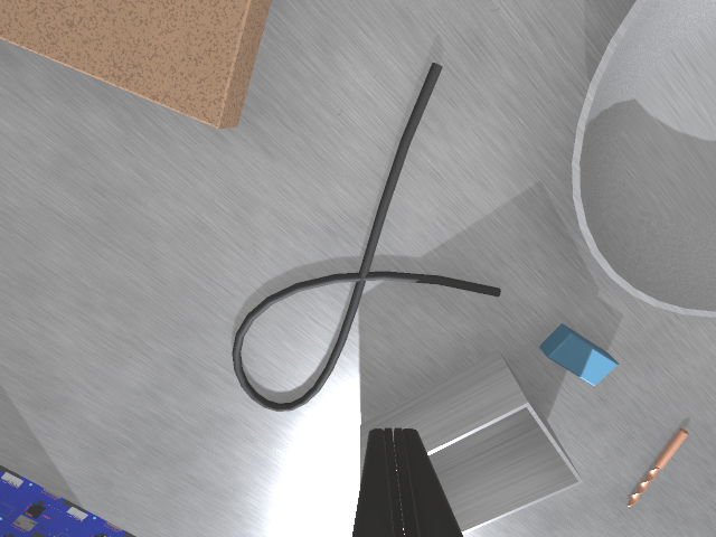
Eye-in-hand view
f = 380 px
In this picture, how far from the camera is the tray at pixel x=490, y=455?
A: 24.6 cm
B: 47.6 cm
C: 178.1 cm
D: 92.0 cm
A
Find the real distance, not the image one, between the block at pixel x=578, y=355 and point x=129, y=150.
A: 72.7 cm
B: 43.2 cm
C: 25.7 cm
C
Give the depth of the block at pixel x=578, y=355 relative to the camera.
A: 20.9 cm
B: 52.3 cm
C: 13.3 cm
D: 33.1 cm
A
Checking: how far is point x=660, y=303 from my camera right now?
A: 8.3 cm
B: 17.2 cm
B
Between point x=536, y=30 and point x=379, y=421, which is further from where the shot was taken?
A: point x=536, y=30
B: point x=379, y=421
B
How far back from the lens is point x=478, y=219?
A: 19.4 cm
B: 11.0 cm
A
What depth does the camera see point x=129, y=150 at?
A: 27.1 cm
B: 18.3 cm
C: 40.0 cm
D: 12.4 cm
B
